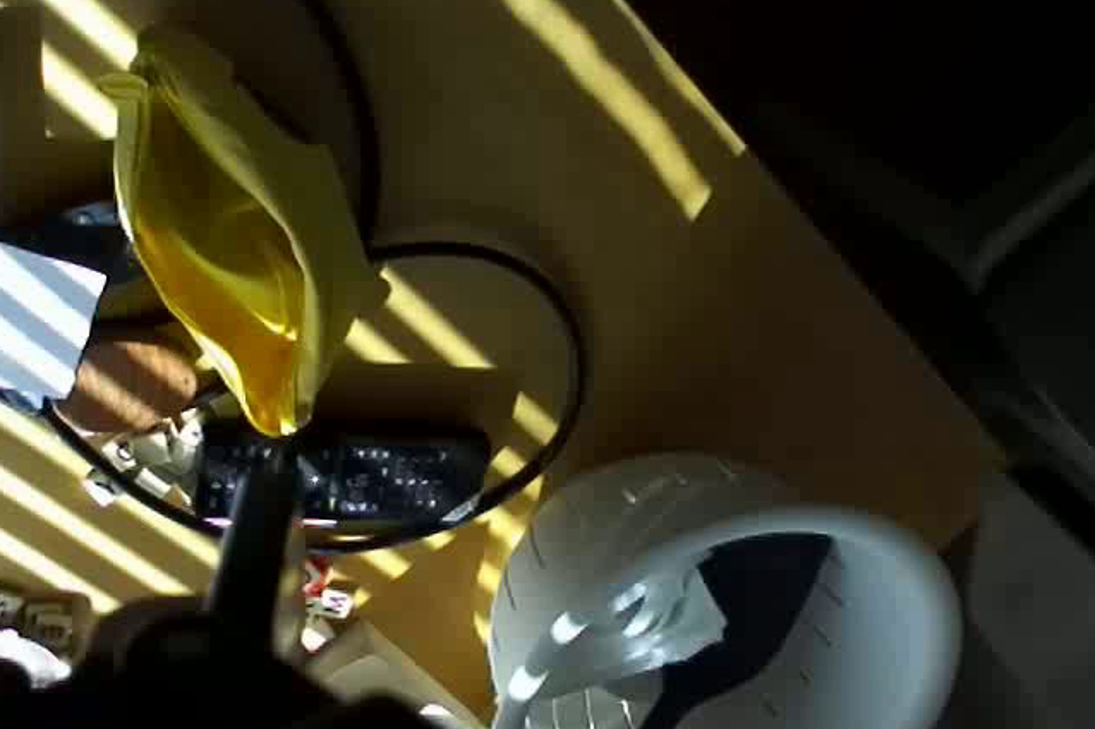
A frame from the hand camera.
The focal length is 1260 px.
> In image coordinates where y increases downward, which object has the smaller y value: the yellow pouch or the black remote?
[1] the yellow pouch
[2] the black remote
1
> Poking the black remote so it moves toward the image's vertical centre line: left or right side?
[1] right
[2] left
2
